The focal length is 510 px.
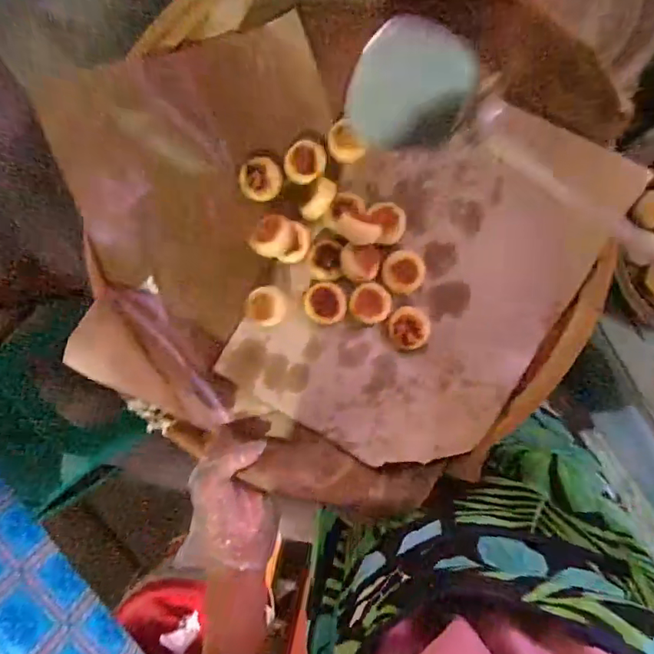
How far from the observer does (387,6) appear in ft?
1.590

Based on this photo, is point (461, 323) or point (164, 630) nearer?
point (461, 323)

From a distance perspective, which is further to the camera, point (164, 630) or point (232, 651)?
point (164, 630)

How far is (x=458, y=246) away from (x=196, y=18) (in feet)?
1.068

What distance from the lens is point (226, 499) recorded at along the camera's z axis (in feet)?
1.598

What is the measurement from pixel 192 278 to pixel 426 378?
263mm

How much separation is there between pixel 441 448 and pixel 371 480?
78mm

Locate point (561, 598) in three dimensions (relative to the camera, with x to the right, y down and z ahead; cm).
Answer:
(11.0, 12.7, 23.9)

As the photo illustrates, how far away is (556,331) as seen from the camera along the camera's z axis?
48.8 centimetres

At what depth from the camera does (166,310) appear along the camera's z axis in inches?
20.56

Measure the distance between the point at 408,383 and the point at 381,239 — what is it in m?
0.145

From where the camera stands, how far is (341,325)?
509 mm

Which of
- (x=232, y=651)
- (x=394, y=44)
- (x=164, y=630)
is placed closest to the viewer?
(x=394, y=44)

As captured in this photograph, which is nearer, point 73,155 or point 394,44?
point 394,44

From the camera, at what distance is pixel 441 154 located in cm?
48.2

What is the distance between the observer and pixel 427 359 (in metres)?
0.513

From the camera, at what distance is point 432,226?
1.634 feet

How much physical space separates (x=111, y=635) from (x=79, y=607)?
62 mm

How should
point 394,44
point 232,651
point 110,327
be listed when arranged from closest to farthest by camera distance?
1. point 394,44
2. point 232,651
3. point 110,327

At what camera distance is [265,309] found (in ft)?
1.655

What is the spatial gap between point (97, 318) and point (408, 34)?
362 millimetres

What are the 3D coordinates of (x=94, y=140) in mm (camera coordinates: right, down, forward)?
(-210, -167, 459)

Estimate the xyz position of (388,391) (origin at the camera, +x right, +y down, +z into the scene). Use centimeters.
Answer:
(6.1, 6.5, 51.4)
